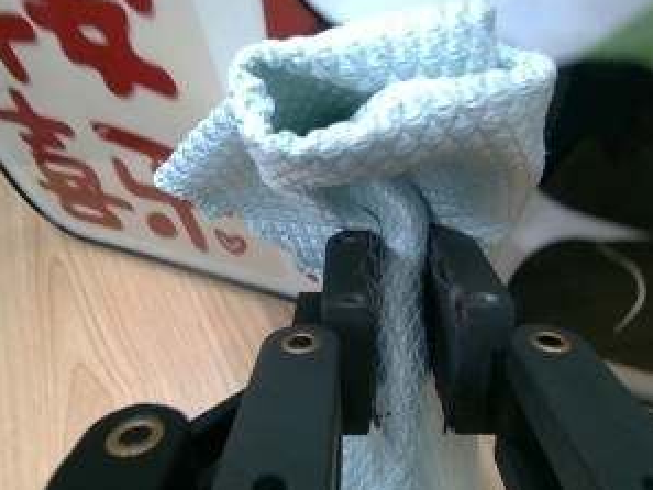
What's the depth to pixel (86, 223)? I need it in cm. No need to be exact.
That's 20 centimetres.
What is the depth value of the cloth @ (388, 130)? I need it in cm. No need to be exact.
Roughly 8 centimetres.
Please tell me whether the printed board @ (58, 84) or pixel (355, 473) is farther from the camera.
That's the printed board @ (58, 84).
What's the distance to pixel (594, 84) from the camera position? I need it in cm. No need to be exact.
7 centimetres from the camera.
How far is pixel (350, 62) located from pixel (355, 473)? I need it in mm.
Just about 71 millimetres.
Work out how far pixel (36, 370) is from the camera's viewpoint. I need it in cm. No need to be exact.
I'd say 20 centimetres.
